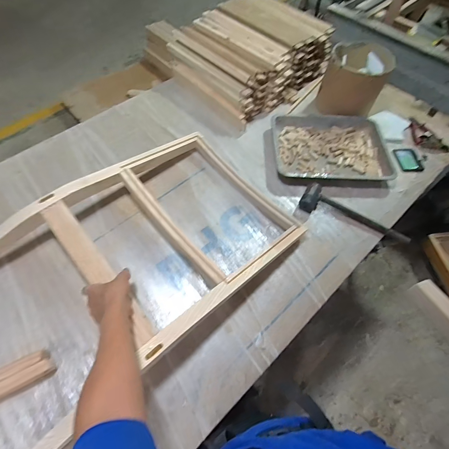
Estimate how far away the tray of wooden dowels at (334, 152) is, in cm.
97.0
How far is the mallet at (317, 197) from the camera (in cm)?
84.3
